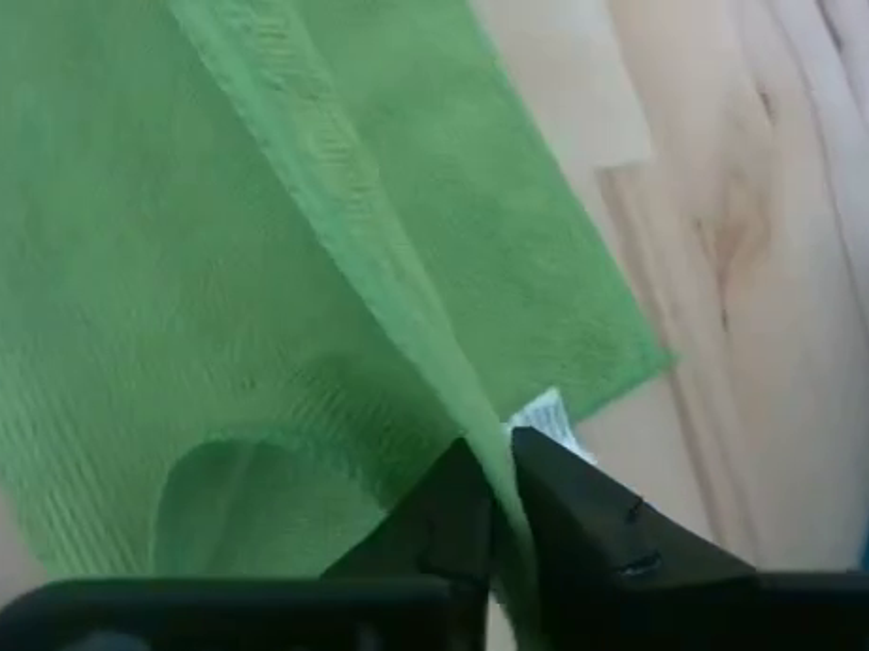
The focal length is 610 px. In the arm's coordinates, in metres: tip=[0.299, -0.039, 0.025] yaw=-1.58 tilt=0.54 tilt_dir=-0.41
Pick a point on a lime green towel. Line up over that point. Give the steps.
Lime green towel: pixel (232, 234)
Spot straight below the gripper: (449, 440)
Offset right in the image ≈ -0.052 m
Offset up in the image ≈ 0.048 m
Image right, in the arm's axes = (cos(yaw), sin(yaw)) = (cos(-1.58), sin(-1.58)) = (-0.009, -1.000)
Image up, in the arm's axes = (-sin(yaw), cos(yaw)) = (1.000, -0.009)
Move = offset right × image right + offset up × image up = -0.052 × (-0.009, -1.000) + 0.048 × (1.000, -0.009) = (0.048, 0.052) m
Target = tip + move = (0.299, -0.039) + (0.048, 0.052) = (0.347, 0.013) m
Length of the move = √(0.048² + 0.052²) = 0.071 m
Lined up before the move (within 0.02 m)? 0.071 ≥ 0.02, so no
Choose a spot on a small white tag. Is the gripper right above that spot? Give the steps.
Small white tag: pixel (545, 408)
Spot straight below the gripper: (449, 440)
Offset right in the image ≈ 0.025 m
Offset up in the image ≈ 0.008 m
Image right, in the arm's axes = (cos(yaw), sin(yaw)) = (cos(-1.58), sin(-1.58)) = (-0.009, -1.000)
Image up, in the arm's axes = (-sin(yaw), cos(yaw)) = (1.000, -0.009)
Move = offset right × image right + offset up × image up = 0.025 × (-0.009, -1.000) + 0.008 × (1.000, -0.009) = (0.008, -0.025) m
Target = tip + move = (0.299, -0.039) + (0.008, -0.025) = (0.307, -0.064) m
Length of the move = √(0.008² + (-0.025)²) = 0.026 m
Lined up (within 0.02 m)? 0.026 ≥ 0.02, so no
